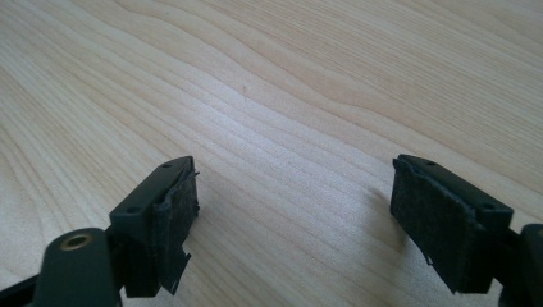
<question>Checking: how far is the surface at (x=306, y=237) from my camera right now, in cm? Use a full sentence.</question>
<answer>The estimated depth of the surface at (x=306, y=237) from the camera is 10.2 cm.</answer>
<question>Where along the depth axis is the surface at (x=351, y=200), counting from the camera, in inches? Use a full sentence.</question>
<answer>Along the camera's viewing axis, the surface at (x=351, y=200) is 4.3 in out.</answer>
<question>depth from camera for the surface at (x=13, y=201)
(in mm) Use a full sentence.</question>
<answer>In this image, the depth of the surface at (x=13, y=201) is roughly 106 mm.</answer>
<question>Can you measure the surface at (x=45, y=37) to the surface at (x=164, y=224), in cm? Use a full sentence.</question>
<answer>From the surface at (x=45, y=37) to the surface at (x=164, y=224) it is 15.4 cm.</answer>
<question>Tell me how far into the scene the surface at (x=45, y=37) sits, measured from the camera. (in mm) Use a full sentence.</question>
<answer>The depth of the surface at (x=45, y=37) is 152 mm.</answer>
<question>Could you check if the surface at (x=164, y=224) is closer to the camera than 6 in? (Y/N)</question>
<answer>Y</answer>
